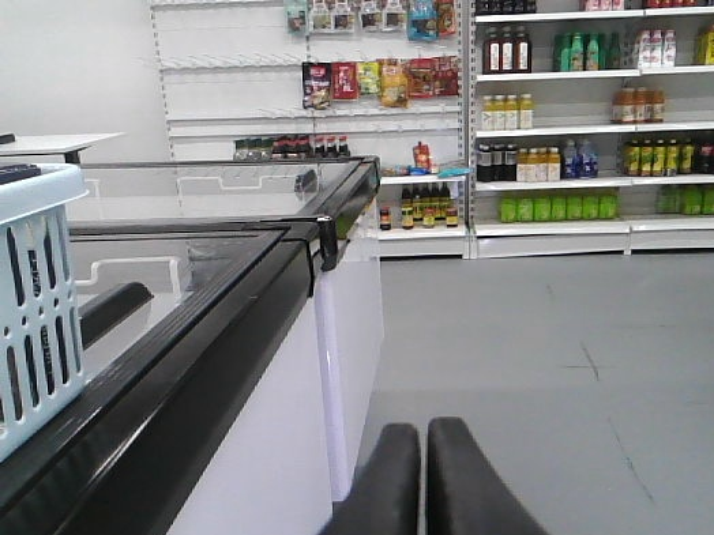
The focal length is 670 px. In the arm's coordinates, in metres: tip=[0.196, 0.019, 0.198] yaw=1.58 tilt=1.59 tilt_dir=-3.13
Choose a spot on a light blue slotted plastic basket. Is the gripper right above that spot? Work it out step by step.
Light blue slotted plastic basket: at (30, 306)
Going straight down, the gripper lands: below the image
Gap right in the image ≈ -0.220 m
Gap up in the image ≈ 0.263 m
Image right, in the arm's axes = (cos(yaw), sin(yaw)) = (cos(1.58), sin(1.58)) = (-0.009, 1.000)
Image up, in the arm's axes = (-sin(yaw), cos(yaw)) = (-1.000, -0.009)
Move = gap right × image right + gap up × image up = -0.220 × (-0.009, 1.000) + 0.263 × (-1.000, -0.009) = (-0.261, -0.222) m
New position = tip + move = (0.196, 0.019) + (-0.261, -0.222) = (-0.065, -0.203) m
Distance to move = √((-0.261)² + (-0.222)²) = 0.343 m
Lined up (within 0.02 m)? 0.343 ≥ 0.02, so no
